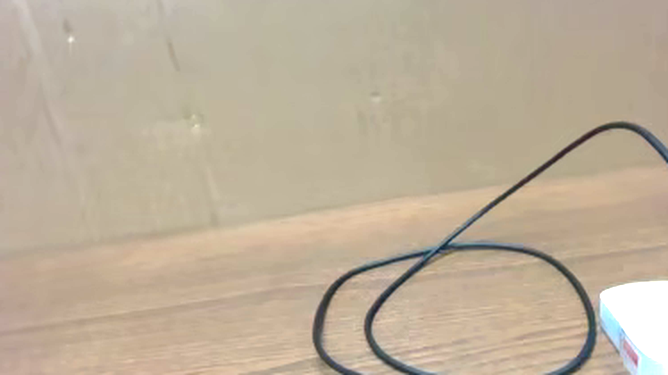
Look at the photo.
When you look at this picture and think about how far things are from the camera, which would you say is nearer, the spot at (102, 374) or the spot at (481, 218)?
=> The spot at (102, 374)
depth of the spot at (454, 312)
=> About 426 mm
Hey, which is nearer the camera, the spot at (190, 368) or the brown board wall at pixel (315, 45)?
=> The spot at (190, 368)
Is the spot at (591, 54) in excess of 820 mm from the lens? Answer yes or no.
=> No
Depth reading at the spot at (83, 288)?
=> About 567 mm
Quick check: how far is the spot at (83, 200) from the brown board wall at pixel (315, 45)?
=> About 312 mm
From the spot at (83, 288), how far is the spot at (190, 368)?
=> About 208 mm
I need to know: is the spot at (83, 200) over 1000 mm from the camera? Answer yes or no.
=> No
